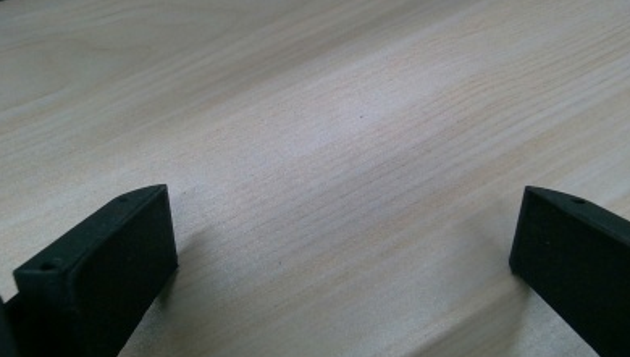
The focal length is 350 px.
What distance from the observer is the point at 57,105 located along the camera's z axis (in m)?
0.153

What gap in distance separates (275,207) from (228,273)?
0.029 m

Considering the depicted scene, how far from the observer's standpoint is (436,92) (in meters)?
0.157

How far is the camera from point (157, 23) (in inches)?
6.99

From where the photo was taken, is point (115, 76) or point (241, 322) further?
point (115, 76)

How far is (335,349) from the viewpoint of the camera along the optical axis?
10.9cm

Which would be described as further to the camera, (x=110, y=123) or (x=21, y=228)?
(x=110, y=123)

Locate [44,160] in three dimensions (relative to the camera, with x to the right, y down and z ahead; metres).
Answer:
(-0.111, -0.007, 0.141)

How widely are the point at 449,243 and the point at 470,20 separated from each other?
121 millimetres

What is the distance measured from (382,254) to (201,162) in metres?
0.078

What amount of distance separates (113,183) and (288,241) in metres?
0.068

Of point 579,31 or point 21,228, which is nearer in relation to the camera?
point 21,228

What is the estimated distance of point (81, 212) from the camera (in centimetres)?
11.7

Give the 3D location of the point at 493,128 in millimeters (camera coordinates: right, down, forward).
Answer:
(75, -21, 148)

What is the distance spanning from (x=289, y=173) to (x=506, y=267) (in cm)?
8.0

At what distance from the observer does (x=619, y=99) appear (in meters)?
0.157

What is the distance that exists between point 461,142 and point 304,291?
0.087 m

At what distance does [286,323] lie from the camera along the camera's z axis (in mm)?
112

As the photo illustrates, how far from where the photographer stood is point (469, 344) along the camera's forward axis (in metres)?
0.110

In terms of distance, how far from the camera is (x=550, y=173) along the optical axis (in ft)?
0.455

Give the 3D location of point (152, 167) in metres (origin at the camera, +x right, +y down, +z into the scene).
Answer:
(-0.062, -0.004, 0.133)
